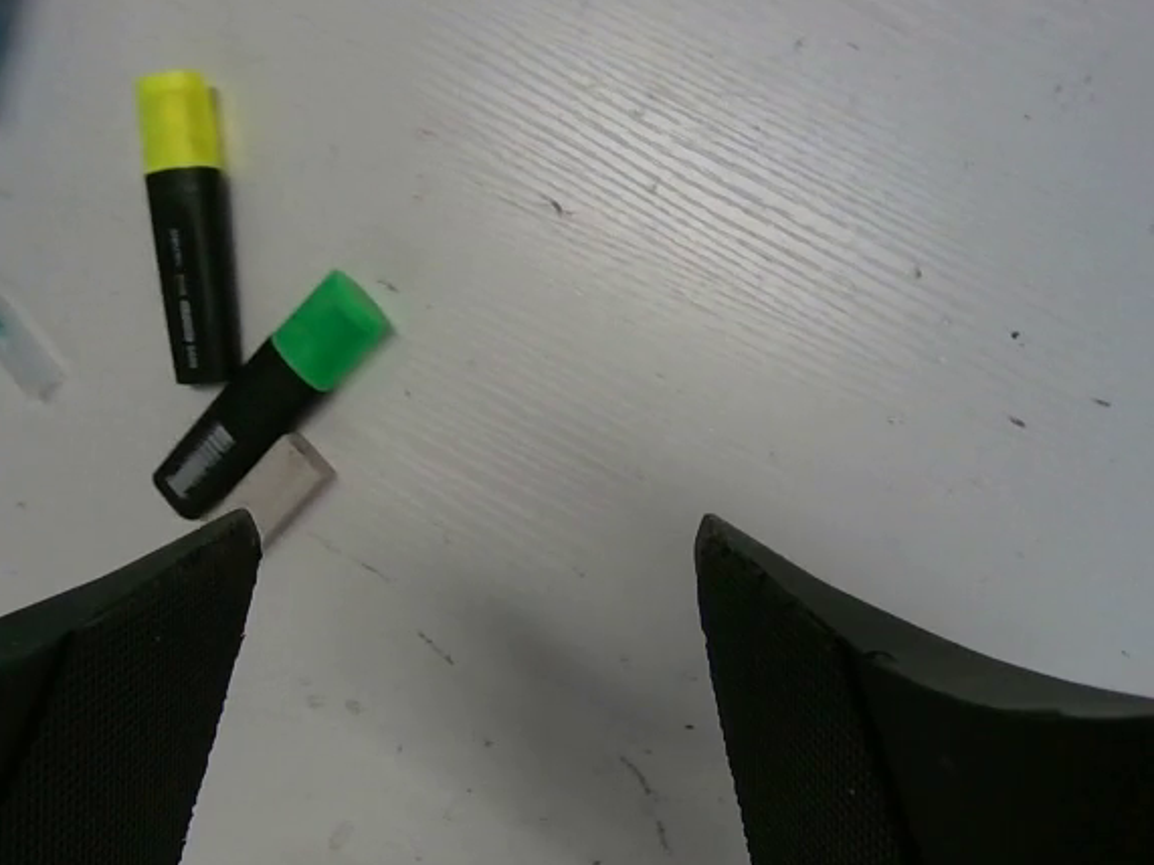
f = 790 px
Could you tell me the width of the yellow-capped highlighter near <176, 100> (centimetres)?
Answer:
Roughly 2.5 cm
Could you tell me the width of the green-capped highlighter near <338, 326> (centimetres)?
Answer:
Roughly 2.6 cm
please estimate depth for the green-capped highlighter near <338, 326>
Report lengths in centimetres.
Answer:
Roughly 25.8 cm
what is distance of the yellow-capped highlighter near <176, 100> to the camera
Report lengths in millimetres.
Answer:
Roughly 263 mm
